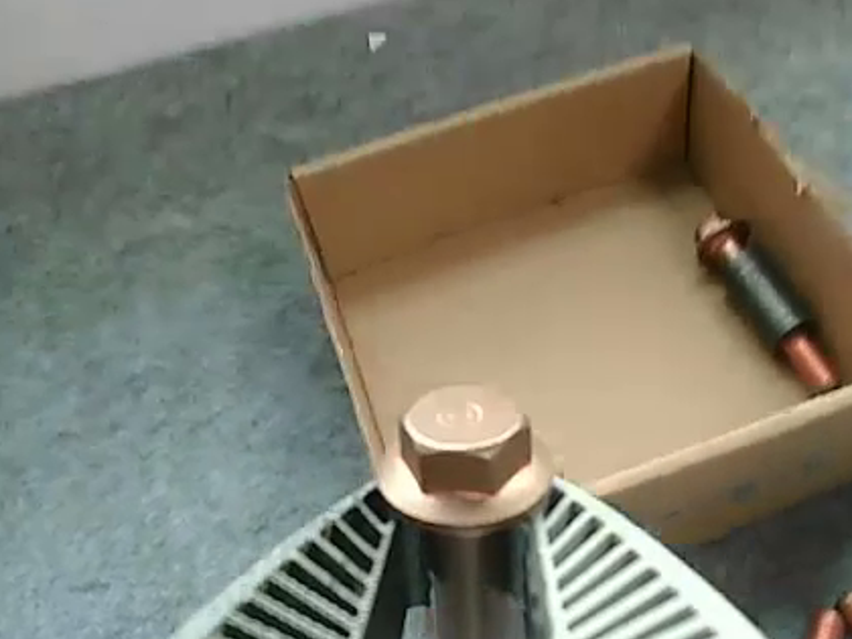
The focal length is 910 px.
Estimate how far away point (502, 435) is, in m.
0.113
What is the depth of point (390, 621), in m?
0.110
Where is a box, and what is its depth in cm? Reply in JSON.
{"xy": [502, 246], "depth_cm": 34.7}
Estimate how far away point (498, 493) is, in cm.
11.5
